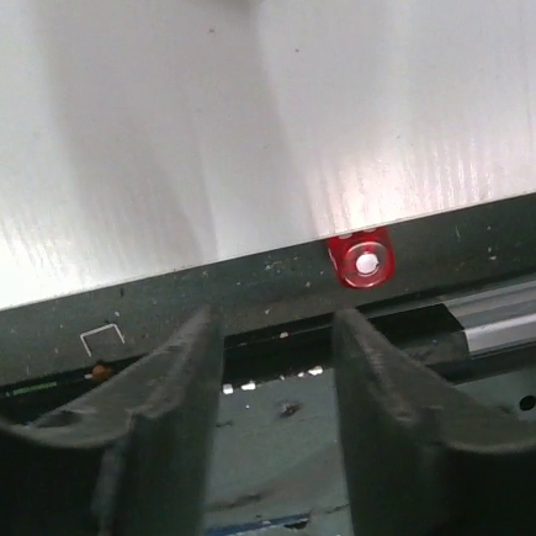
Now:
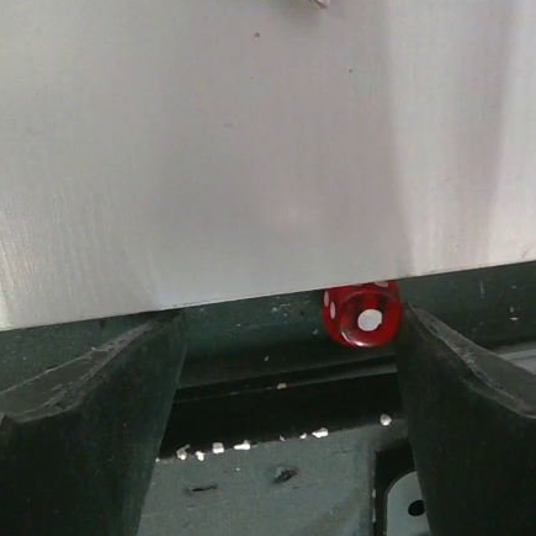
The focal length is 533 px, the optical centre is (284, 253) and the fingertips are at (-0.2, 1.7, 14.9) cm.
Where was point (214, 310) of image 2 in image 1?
[217, 271]
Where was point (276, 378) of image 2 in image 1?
[279, 328]
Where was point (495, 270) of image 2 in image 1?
[460, 214]
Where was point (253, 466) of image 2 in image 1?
[260, 403]
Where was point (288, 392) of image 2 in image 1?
[289, 339]
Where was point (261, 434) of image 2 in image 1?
[264, 375]
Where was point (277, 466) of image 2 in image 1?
[282, 402]
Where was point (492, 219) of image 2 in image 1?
[447, 168]
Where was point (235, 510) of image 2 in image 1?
[251, 443]
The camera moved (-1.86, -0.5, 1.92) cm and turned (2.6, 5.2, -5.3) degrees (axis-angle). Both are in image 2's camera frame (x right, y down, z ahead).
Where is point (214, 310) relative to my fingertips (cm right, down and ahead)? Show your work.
Same point in image 1: (217, 271)
Lens distortion: small
Without the rotation = (217, 271) rotated by (-2.6, -5.2, 5.3) degrees = (164, 287)
Parallax in x = 164 - 214 = -50 px
Pixels from centre = 164 - 284 = -120 px
Depth = (focal length · move right - pixels from centre · move ahead) / parallax = (533 · (-1.86) - (-120) · 1.92) / (-50) = (-991.38 - (-230.4)) / (-50) = -760.98 / (-50) = 15.2 cm
Right of the camera = (x - centre x) · depth / focal length = (214 - 284) · 15.2 / 533 = -2.0 cm
Down from the camera = (y - centre y) · depth / focal length = (310 - 253) · 15.2 / 533 = 1.6 cm
From the fingertips = (right, down, depth) - fingertips = (-2.0, 1.6, 15.2) - (-0.2, 1.7, 14.9) = (-1.8, -0.1, 0.3) cm
Would closing now pinch that exact spot? yes
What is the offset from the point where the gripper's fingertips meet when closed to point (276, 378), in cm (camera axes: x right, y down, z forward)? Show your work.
Same point in image 1: (279, 328)
Lens distortion: small
Without the rotation = (279, 328) rotated by (-2.6, -5.2, 5.3) degrees = (222, 350)
Parallax in x = 222 - 276 = -54 px
Pixels from centre = 222 - 284 = -62 px
Depth = (focal length · move right - pixels from centre · move ahead) / parallax = (533 · (-1.86) - (-62) · 1.92) / (-54) = (-991.38 - (-119.04)) / (-54) = -872.34 / (-54) = 16.2 cm
Right of the camera = (x - centre x) · depth / focal length = (276 - 284) · 16.2 / 533 = -0.2 cm
Down from the camera = (y - centre y) · depth / focal length = (378 - 253) · 16.2 / 533 = 3.8 cm
From the fingertips = (right, down, depth) - fingertips = (-0.2, 3.8, 16.2) - (-0.2, 1.7, 14.9) = (0.0, 2.1, 1.3) cm
Would closing now pinch that exact spot? no
